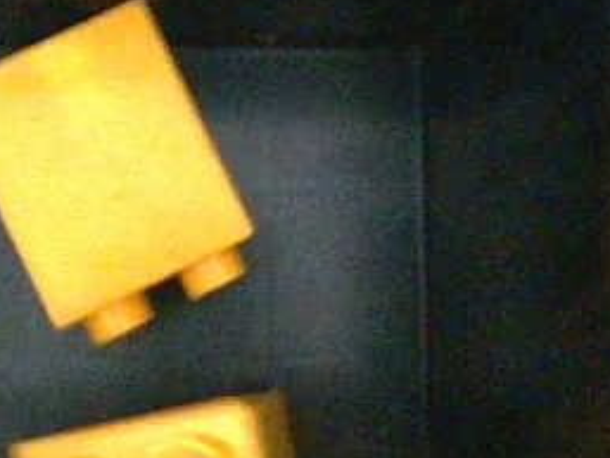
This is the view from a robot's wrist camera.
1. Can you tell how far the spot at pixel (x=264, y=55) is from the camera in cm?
Roughly 16.8 centimetres.
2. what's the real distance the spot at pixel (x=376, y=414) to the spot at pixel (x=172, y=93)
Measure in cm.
About 7.0 centimetres, straight-line.
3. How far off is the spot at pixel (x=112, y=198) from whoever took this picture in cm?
Estimated at 13.2 centimetres.
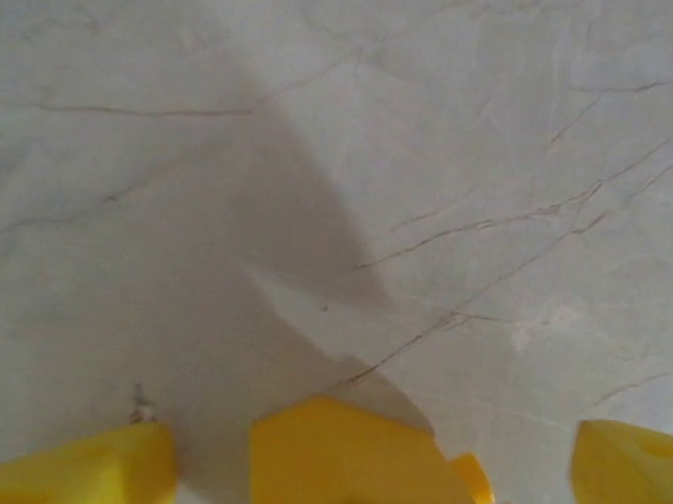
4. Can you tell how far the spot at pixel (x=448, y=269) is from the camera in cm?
Roughly 10.1 centimetres.
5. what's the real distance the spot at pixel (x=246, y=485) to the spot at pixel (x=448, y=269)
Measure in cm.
About 5.2 centimetres, straight-line.
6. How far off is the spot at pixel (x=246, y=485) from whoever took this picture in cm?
Estimated at 10.1 centimetres.
